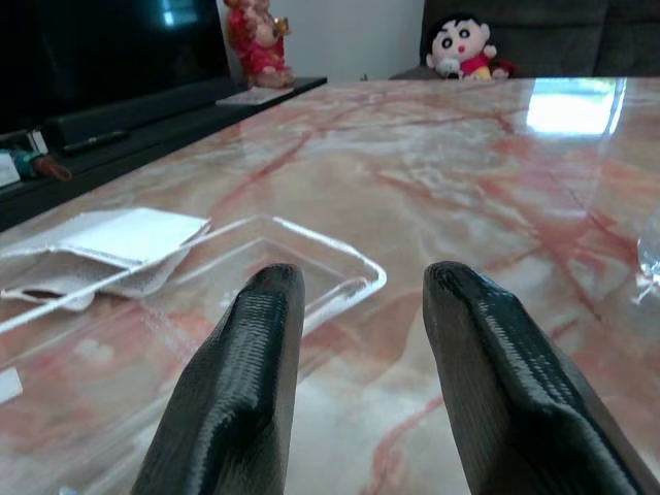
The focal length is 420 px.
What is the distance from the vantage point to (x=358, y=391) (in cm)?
16.7

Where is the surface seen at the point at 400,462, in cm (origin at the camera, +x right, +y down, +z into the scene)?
(2.3, 7.5, 13.9)

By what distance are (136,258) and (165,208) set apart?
4.76 inches

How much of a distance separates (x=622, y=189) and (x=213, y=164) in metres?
0.37

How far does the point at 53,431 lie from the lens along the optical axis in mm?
160

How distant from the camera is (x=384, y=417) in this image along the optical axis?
155 mm

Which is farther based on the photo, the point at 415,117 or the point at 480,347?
the point at 415,117

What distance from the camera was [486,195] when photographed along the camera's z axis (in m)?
0.32

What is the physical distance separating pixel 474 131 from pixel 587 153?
121 millimetres

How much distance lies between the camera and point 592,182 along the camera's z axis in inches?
12.85

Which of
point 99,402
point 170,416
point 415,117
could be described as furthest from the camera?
point 415,117

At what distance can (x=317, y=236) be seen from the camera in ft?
0.91

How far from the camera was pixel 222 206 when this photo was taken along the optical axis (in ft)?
1.11

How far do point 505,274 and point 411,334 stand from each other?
2.85 inches

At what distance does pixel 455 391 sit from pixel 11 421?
17.9 centimetres

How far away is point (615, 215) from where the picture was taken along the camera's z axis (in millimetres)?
278

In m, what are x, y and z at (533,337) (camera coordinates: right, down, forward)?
(0.032, 0.015, 0.065)

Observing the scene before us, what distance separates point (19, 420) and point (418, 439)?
0.515 ft

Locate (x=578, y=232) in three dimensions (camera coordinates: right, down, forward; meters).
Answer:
(0.156, -0.005, 0.261)

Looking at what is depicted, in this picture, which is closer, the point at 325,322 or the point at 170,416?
the point at 170,416

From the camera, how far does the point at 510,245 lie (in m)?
0.25

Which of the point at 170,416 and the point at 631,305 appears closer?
the point at 170,416

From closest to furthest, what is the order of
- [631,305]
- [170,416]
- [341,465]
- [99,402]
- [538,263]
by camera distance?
1. [170,416]
2. [341,465]
3. [99,402]
4. [631,305]
5. [538,263]
